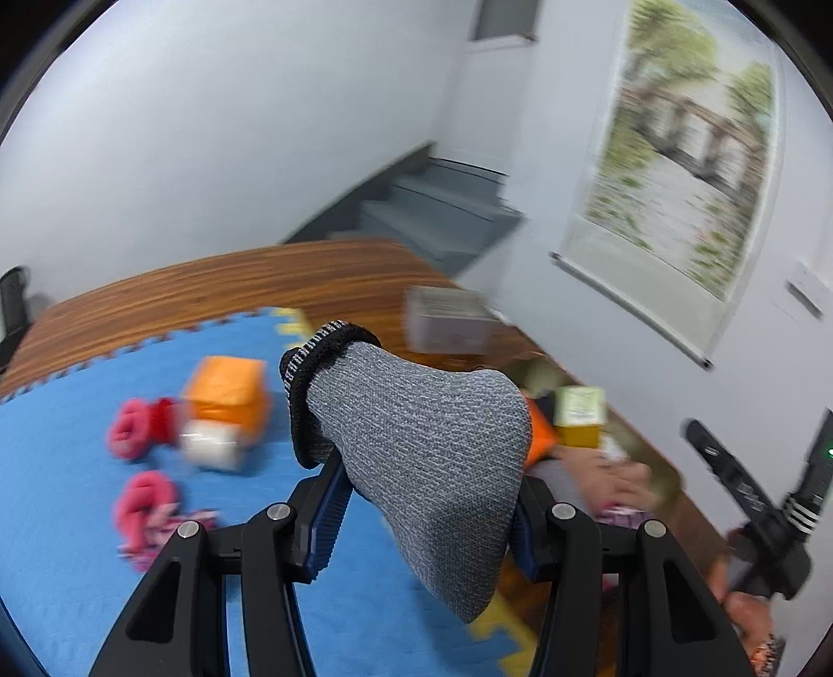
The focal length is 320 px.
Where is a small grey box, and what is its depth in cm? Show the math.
Pixel: (443, 321)
Opposite edges: (404, 319), (495, 321)
Size in pixels = √((495 - 404)² + (321 - 319)²) = 91 px
Physical size ≈ 12.6 cm
Depth = focal length × physical size / size in pixels = 320 × 12.6 / 91 = 44.3 cm
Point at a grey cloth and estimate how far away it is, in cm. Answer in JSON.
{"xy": [432, 445], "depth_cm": 8.1}
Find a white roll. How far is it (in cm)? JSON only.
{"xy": [209, 442], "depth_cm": 19.6}
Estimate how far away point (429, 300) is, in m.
0.42
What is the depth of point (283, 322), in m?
0.39
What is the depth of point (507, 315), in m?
1.61
